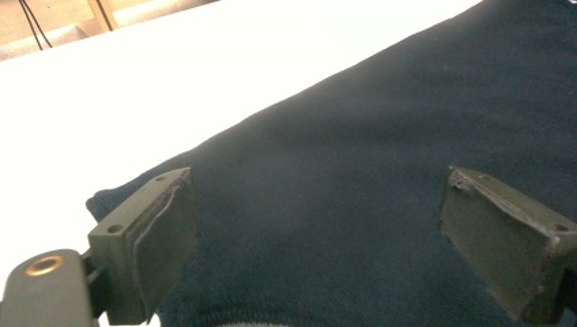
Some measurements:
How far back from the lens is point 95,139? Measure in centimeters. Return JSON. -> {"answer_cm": 20.6}
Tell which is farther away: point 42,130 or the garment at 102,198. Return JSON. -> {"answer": "point 42,130"}
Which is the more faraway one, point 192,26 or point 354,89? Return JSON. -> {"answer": "point 192,26"}
